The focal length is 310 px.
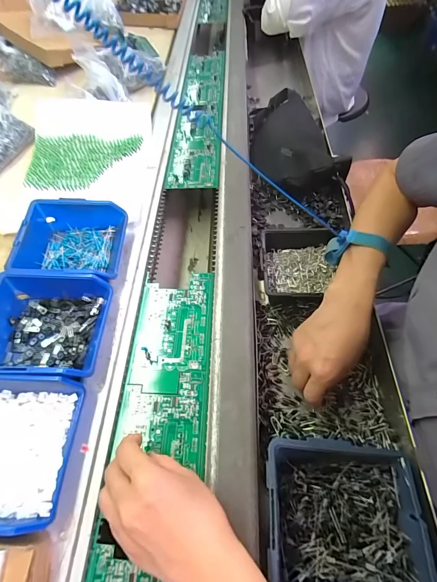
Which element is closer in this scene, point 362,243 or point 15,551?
point 15,551

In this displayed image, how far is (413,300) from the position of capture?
289mm

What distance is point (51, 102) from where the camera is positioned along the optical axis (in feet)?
1.878

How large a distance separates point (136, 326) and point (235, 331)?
12.6 centimetres

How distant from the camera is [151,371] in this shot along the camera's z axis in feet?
1.232

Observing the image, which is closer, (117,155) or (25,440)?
(25,440)

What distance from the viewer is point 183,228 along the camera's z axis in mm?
608

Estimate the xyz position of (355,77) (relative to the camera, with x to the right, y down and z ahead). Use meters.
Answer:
(0.437, -0.685, 0.942)

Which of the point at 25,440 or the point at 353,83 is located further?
the point at 353,83

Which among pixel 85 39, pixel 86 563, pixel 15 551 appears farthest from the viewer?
pixel 85 39

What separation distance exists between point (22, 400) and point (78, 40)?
39.67 inches

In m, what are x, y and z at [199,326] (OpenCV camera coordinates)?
(-0.024, 0.042, 0.399)

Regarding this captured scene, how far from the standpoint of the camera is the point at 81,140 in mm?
558

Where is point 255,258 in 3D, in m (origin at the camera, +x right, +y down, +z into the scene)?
(0.058, -0.054, 0.495)

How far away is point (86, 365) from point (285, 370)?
0.791 ft

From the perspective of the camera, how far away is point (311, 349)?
13.64 inches

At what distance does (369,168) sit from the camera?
0.945 m

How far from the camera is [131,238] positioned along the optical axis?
0.460 meters

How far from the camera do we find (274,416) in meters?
0.384

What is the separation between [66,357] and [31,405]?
0.194 feet

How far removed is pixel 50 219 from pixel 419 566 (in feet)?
1.831

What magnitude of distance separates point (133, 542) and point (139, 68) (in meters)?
0.807

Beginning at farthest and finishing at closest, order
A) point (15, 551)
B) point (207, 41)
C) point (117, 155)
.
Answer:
point (207, 41)
point (117, 155)
point (15, 551)
